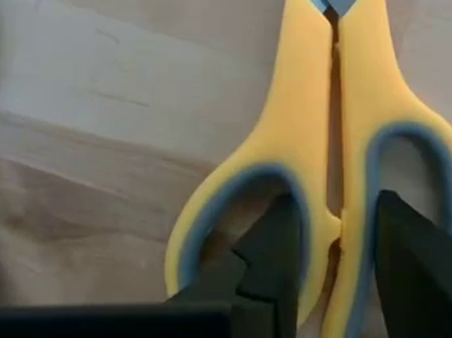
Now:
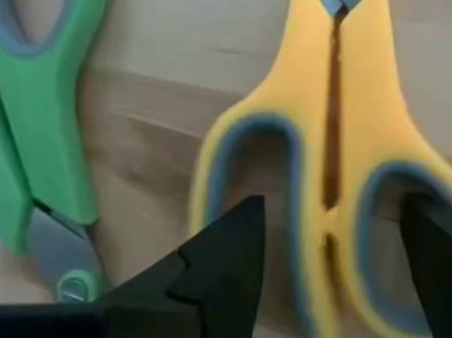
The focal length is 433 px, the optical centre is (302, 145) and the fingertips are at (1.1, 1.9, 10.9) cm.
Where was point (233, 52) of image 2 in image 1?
[121, 98]
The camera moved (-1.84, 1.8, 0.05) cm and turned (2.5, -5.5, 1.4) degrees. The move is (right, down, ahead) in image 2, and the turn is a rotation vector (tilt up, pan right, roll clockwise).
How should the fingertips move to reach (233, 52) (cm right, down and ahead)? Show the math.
Match in image 1: (121, 98)
Lens distortion: small
With the camera's turn undone = (121, 98) rotated by (-2.5, 5.5, -1.4) degrees = (168, 122)
Parallax in y = 122 - 52 = 70 px
Pixels from centre = 122 - 145 = -23 px
Depth = (focal length · move down - pixels from centre · move ahead) / parallax = (433 · 1.8 - (-23) · 0.05) / 70 = (779.4 - (-1.15)) / 70 = 780.55 / 70 = 11.2 cm
Right of the camera = (x - centre x) · depth / focal length = (233 - 302) · 11.2 / 433 = -1.8 cm
Down from the camera = (y - centre y) · depth / focal length = (52 - 145) · 11.2 / 433 = -2.4 cm
From the fingertips = (right, down, depth) - fingertips = (-1.8, -2.4, 11.2) - (1.1, 1.9, 10.9) = (-2.9, -4.3, 0.3) cm
Is that point where the fingertips would close? no
